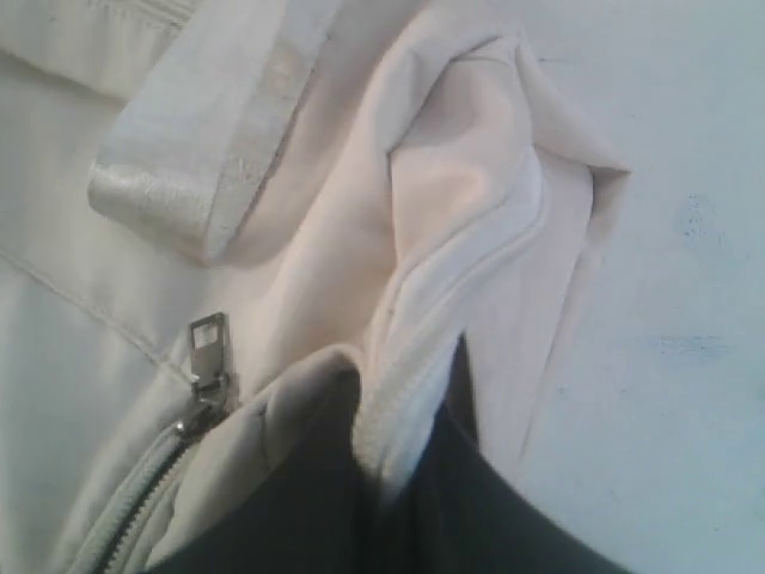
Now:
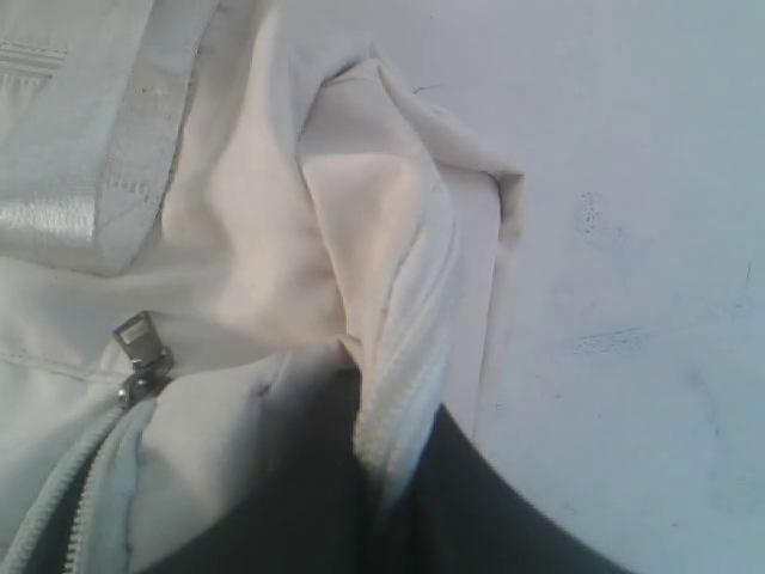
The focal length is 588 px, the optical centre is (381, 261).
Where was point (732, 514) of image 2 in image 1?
out of view
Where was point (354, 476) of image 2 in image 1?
on the gripper
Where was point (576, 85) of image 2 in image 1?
[707, 83]
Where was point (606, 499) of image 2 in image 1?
[651, 495]
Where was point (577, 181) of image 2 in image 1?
[688, 181]
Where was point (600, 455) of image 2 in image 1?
[654, 452]
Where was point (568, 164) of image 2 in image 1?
[681, 162]
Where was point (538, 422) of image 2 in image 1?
[597, 412]
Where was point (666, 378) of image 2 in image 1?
[736, 390]
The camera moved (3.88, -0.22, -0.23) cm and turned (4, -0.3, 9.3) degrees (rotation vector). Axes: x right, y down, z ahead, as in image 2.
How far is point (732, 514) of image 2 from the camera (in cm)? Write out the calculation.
Match in image 1: out of view, so can't triangulate
Depth by eye ≈ 23.7 cm
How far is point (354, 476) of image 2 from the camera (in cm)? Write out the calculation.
Match in image 1: it moves with the camera, so can't triangulate
Depth by eye ≈ 8.1 cm
